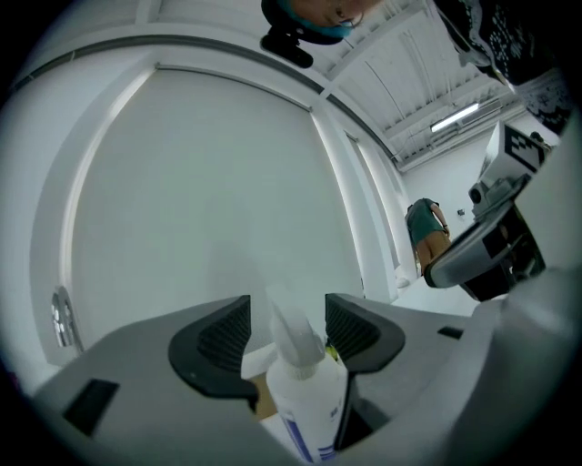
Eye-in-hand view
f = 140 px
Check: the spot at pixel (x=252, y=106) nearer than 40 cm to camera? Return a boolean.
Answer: False
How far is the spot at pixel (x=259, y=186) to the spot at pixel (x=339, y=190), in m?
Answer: Estimated: 0.763 m.
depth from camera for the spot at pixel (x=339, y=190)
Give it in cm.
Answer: Depth: 115.7 cm.
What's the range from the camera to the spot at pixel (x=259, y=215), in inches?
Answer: Maybe 25.5 in.
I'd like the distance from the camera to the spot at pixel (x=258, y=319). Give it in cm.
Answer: Maybe 48.8 cm.
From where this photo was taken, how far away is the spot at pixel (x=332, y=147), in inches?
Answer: About 44.9 in from the camera.
